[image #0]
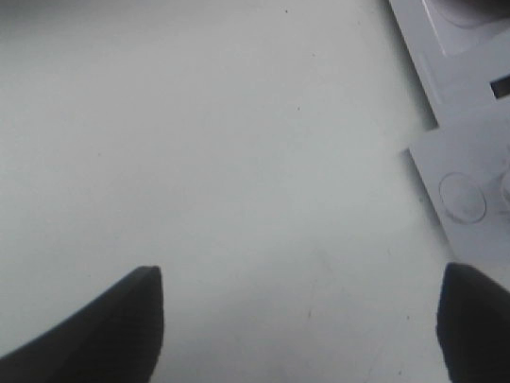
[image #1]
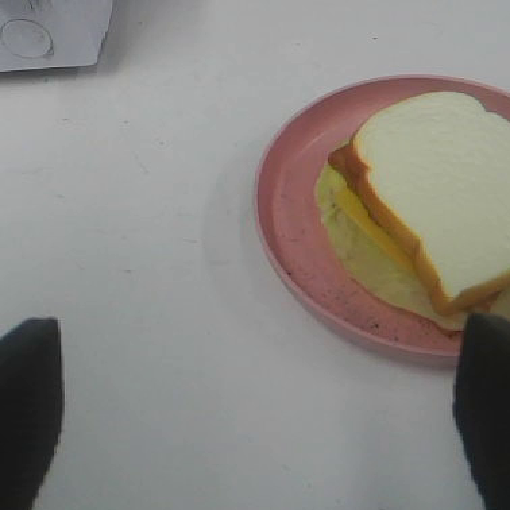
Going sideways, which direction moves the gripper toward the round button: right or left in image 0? right
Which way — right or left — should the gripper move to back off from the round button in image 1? right
